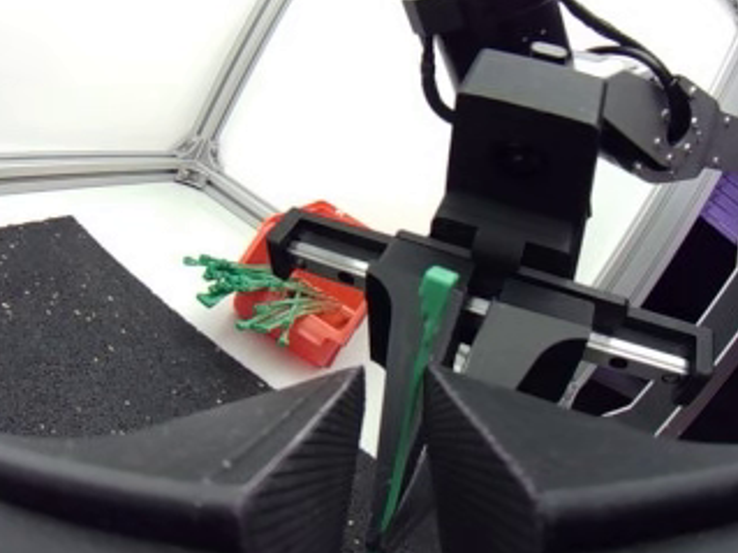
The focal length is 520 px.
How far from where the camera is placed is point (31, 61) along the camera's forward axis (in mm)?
498

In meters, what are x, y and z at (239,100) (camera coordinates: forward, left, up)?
(0.880, 0.234, 0.310)

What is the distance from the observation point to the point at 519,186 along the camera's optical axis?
0.158 meters

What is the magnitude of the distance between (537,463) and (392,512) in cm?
8.5

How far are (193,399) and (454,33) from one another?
36.1 centimetres

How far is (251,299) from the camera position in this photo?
1.864ft

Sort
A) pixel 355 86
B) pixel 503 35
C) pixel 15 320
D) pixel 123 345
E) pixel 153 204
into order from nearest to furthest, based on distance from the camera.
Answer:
pixel 503 35, pixel 15 320, pixel 123 345, pixel 153 204, pixel 355 86

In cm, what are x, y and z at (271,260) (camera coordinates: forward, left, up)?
(19.7, 3.7, 0.6)

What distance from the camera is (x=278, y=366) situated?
1.838ft

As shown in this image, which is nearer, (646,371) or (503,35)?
(646,371)

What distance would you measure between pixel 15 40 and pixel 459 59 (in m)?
0.545

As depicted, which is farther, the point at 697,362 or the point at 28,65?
the point at 28,65

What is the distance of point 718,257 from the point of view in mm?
1265

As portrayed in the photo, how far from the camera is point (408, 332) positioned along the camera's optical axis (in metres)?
0.148

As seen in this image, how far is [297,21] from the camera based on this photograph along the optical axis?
32.30 inches

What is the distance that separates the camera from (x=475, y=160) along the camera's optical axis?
158 mm

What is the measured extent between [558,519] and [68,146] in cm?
77.4

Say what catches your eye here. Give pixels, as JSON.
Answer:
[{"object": "tie", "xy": [419, 348]}]
